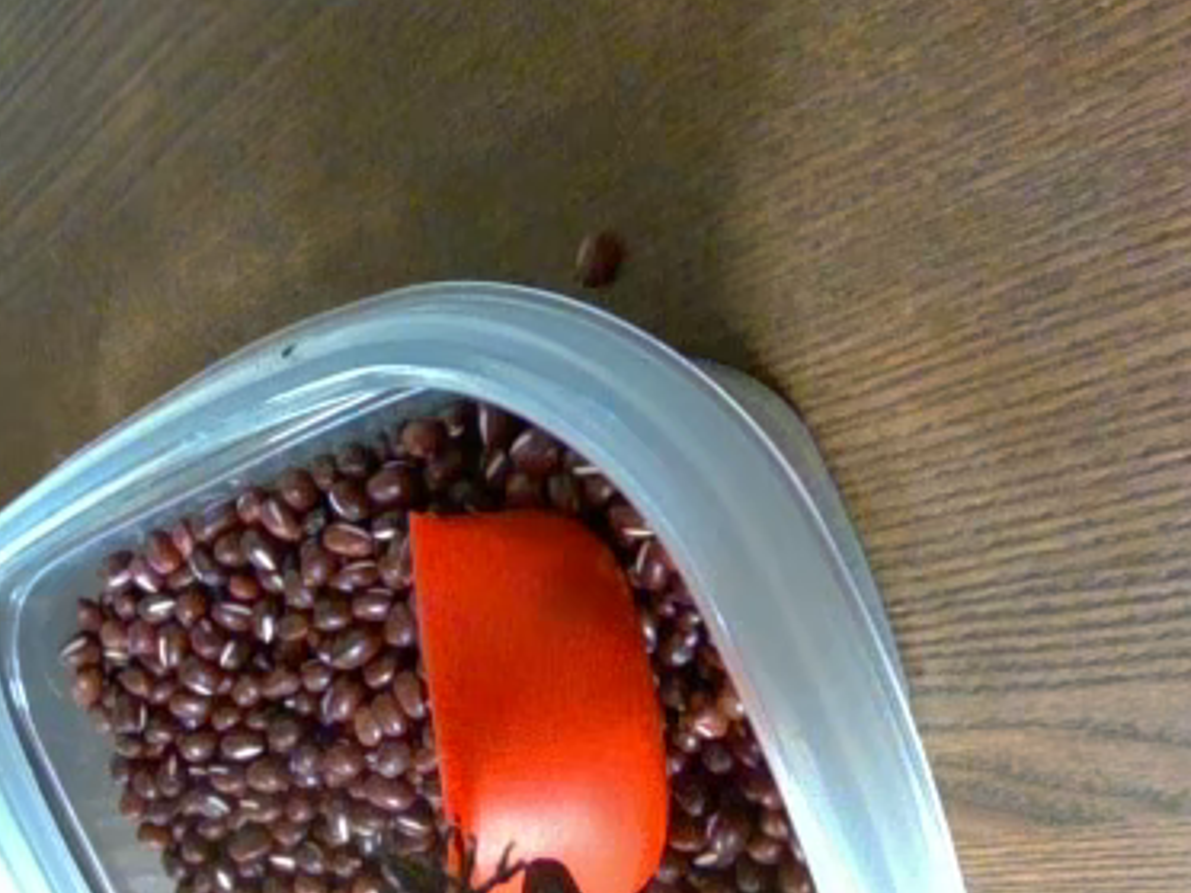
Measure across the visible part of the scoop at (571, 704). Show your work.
Physical size ≈ 2.9 cm
Opposite edges: (436, 724), (655, 692)
Size in the image = √((655 − 436)² + (724 − 692)²) = 221 px
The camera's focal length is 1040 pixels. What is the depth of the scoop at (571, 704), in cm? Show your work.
Depth = focal length × physical size / size in the image = 1040 × 2.9 / 221 = 13.6 cm
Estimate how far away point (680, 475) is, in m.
0.10
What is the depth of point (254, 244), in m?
0.21
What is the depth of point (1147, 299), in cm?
13.3
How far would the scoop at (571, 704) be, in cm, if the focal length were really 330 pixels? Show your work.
Depth = focal length × physical size / size in the image = 330 × 2.9 / 221 = 4.3 cm
